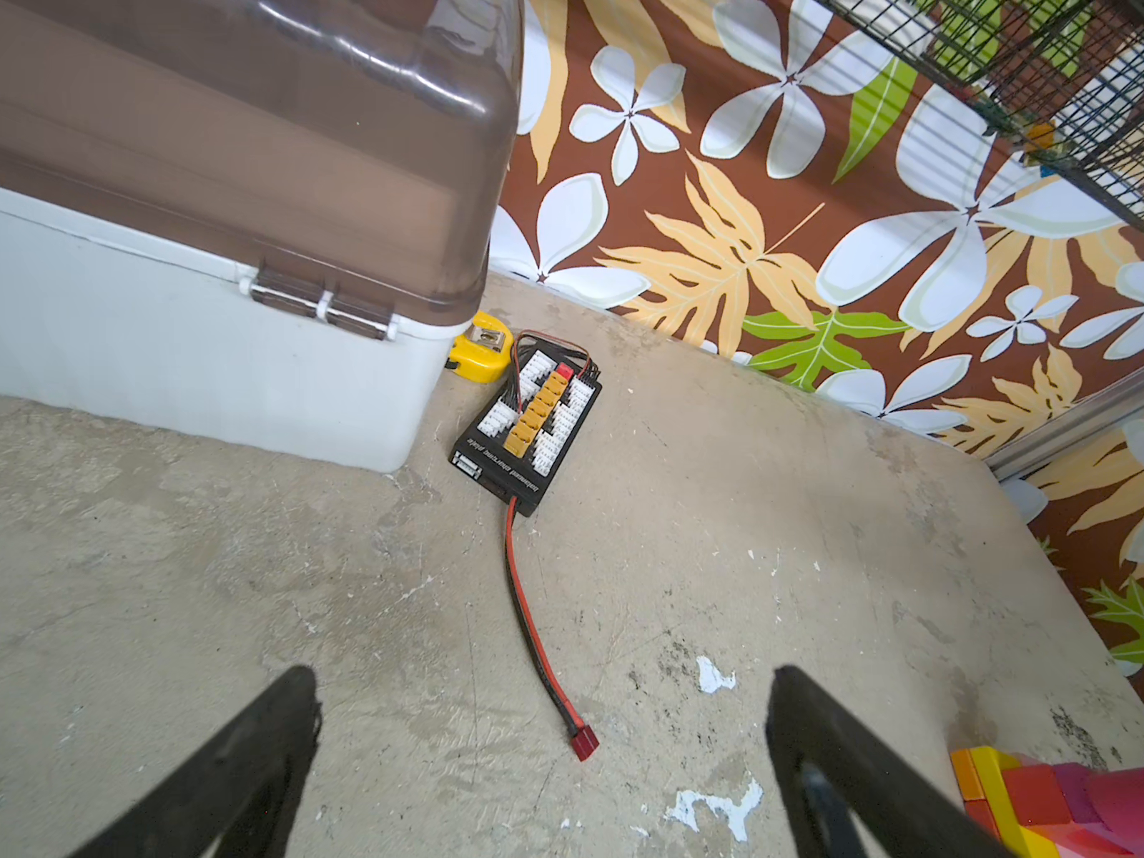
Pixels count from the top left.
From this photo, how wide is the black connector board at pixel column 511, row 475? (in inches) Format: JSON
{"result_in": 2.6}
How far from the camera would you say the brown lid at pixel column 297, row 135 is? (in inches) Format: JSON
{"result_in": 6.0}
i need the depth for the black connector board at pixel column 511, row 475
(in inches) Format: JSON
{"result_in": 12.7}
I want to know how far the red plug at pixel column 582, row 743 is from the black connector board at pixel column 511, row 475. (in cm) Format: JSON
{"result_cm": 14.9}
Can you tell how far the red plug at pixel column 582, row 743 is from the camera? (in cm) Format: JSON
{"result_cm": 25.4}
